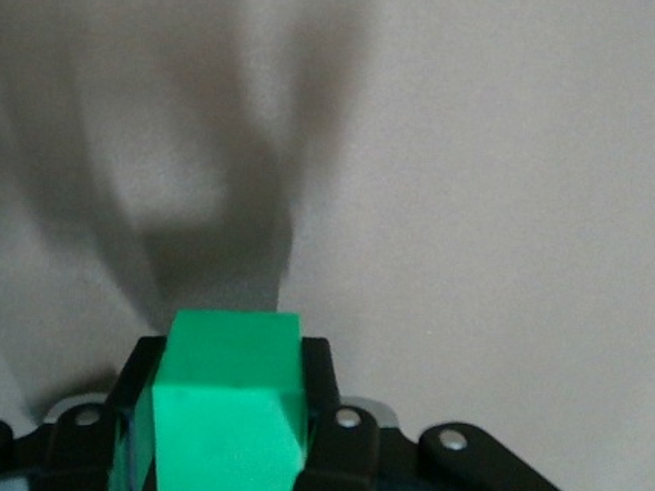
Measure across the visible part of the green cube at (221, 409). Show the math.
Actual size ≈ 3.3 cm
Edge pixels: (151, 409), (306, 409)
Apparent size = 306 - 151 = 155 px
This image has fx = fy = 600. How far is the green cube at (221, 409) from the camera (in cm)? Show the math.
Distance from the camera = focal length * actual size / apparent size = 600 * 3.3 / 155 = 12.8 cm
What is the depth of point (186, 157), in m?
0.16
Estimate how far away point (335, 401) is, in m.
0.12
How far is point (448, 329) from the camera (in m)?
0.20
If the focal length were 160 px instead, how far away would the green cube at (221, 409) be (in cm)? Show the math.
Distance from the camera = focal length * actual size / apparent size = 160 * 3.3 / 155 = 3.4 cm
